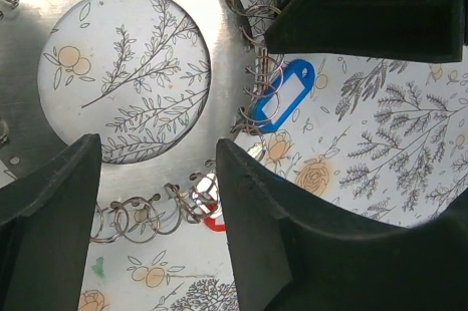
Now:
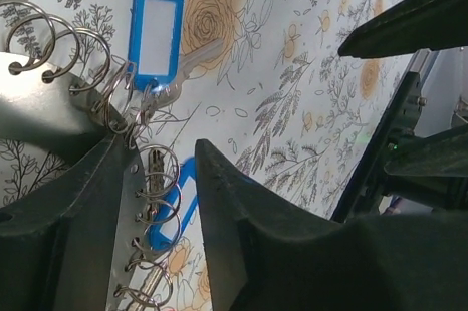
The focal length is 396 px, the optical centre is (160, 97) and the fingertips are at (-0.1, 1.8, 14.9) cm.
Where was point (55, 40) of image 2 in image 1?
out of view
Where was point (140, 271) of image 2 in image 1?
[244, 136]
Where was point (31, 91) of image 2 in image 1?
out of view
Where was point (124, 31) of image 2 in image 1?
out of view
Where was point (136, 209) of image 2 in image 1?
[244, 83]
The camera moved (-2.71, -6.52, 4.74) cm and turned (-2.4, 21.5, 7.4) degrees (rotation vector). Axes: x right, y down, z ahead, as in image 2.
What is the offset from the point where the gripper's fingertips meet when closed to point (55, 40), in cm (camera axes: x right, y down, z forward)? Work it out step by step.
In image 1: out of view, so can't triangulate
Depth by eye ≈ 13.2 cm
Right of the camera = (x − centre x) × depth ÷ focal length = (55 − 160) × 13.2 ÷ 396 = -3.5 cm
Down from the camera = (y − centre y) × depth ÷ focal length = (40 − 97) × 13.2 ÷ 396 = -1.9 cm
From the fingertips = (right, down, depth) − fingertips = (-3.5, -1.9, 13.2) − (-0.1, 1.8, 14.9) = (-3.4, -3.7, -1.7) cm
If I closed now, would that point be between the fingertips? no
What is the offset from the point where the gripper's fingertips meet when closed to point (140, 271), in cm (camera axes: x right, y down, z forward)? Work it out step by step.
In image 1: (244, 136)
Lens distortion: small
Corrected for the turn = (244, 136) rotated by (2.4, -21.5, -7.4) degrees = (97, 117)
Parallax in y = 117 − 271 = -154 px
Pixels from centre = 117 − 97 = 20 px
Depth = (focal length × move down − pixels from centre × move ahead) ÷ parallax = (396 × (-6.52) − 20 × 4.74) ÷ (-154) = (-2581.92 − 94.8) ÷ (-154) = -2676.72 ÷ (-154) = 17.4 cm
Right of the camera = (x − centre x) × depth ÷ focal length = (140 − 160) × 17.4 ÷ 396 = -0.9 cm
Down from the camera = (y − centre y) × depth ÷ focal length = (271 − 97) × 17.4 ÷ 396 = 7.6 cm
From the fingertips = (right, down, depth) − fingertips = (-0.9, 7.6, 17.4) − (-0.1, 1.8, 14.9) = (-0.8, 5.8, 2.5) cm
If I closed now, would that point be between the fingertips? no
